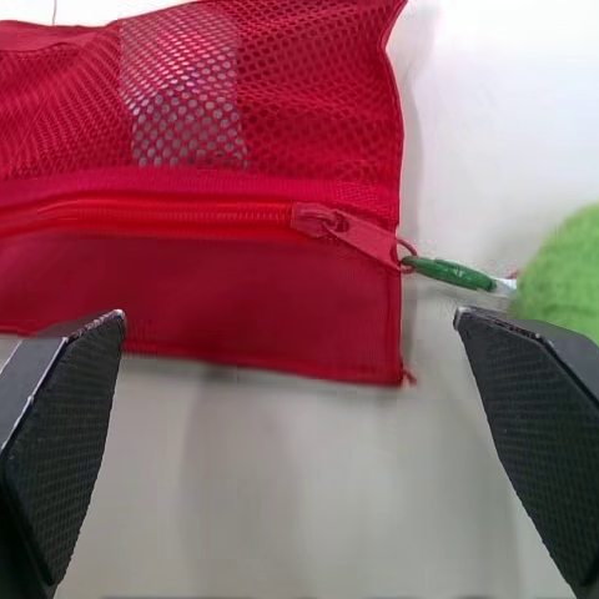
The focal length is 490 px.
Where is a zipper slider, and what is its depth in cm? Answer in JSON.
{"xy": [318, 221], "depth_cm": 11.9}
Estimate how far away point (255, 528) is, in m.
0.10
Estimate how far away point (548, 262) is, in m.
0.11
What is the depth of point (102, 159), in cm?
15.1
